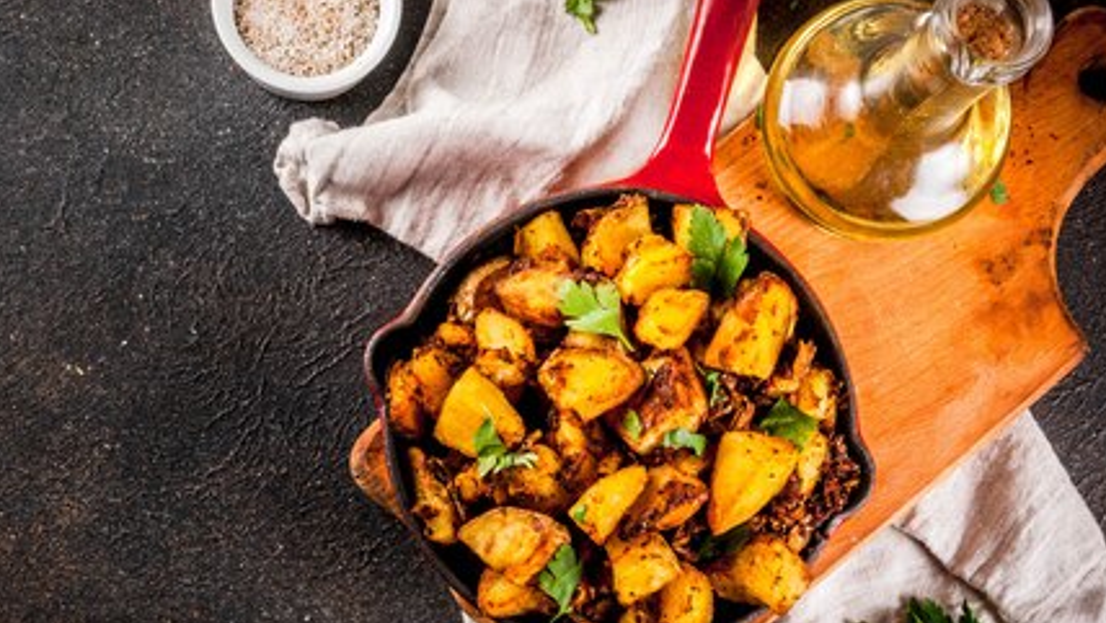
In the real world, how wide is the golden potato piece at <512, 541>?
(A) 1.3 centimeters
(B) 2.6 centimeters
(B)
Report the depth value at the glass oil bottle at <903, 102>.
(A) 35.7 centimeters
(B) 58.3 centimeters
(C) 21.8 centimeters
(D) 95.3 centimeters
(B)
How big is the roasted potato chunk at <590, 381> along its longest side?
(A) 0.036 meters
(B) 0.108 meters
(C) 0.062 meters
(A)
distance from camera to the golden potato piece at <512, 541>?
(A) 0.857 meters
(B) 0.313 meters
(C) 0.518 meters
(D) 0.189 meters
(C)
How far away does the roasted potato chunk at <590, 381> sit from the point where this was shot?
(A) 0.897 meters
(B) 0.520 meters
(B)
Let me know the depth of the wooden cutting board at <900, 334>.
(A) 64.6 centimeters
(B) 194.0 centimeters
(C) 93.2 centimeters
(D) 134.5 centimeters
(A)
